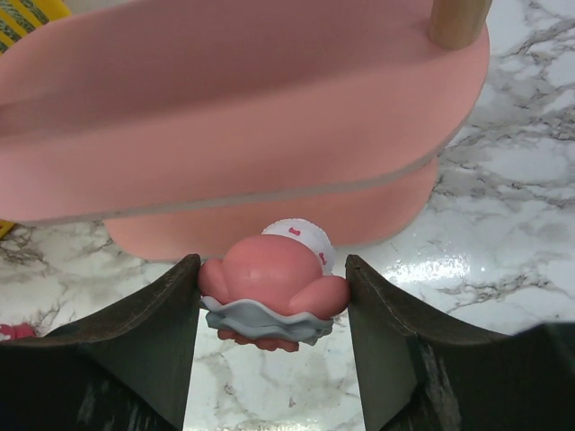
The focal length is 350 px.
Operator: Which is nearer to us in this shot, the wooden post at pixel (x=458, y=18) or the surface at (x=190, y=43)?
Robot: the wooden post at pixel (x=458, y=18)
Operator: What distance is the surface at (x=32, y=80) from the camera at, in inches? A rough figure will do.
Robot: 11 in
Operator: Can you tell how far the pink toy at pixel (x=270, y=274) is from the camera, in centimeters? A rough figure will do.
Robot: 12 cm
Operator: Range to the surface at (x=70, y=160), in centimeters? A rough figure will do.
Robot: 25 cm
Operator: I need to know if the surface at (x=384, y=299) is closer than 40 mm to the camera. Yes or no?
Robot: no
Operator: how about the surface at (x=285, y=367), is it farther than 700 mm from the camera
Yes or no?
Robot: no
